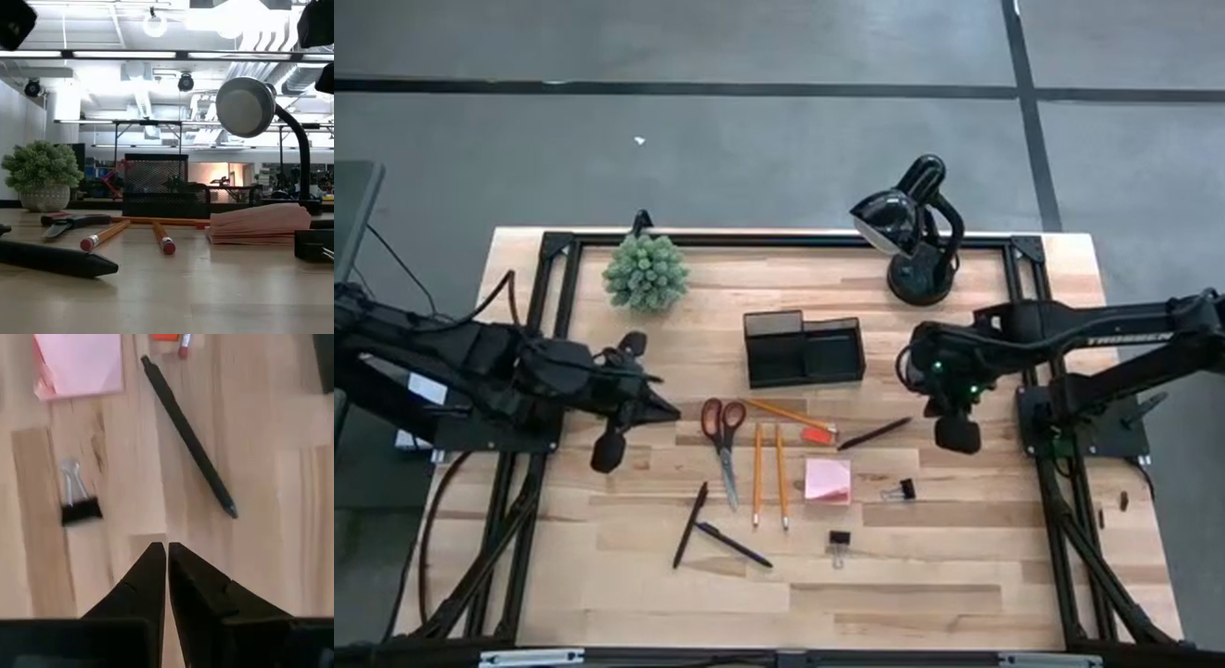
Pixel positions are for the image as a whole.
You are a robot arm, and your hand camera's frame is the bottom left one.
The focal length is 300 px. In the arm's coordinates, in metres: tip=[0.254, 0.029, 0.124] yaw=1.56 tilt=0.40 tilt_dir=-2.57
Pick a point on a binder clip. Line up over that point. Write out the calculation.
Binder clip: pixel (76, 500)
Going straight down, the gripper lands at: (192, 519)
Offset right in the image: about -0.099 m
Offset up in the image: about 0.014 m
Image right, in the arm's axes = (cos(yaw), sin(yaw)) = (cos(1.56), sin(1.56)) = (0.011, 1.000)
Image up, in the arm's axes = (-sin(yaw), cos(yaw)) = (-1.000, 0.011)
Move = offset right * image right + offset up * image up = -0.099 * (0.011, 1.000) + 0.014 * (-1.000, 0.011) = (-0.015, -0.099) m
New position = tip + move = (0.254, 0.029) + (-0.015, -0.099) = (0.239, -0.070) m
Distance to move = sqrt((-0.015)^2 + (-0.099)^2) = 0.100 m
Already lined up (within 0.02 m)? 0.100 >= 0.02, so no
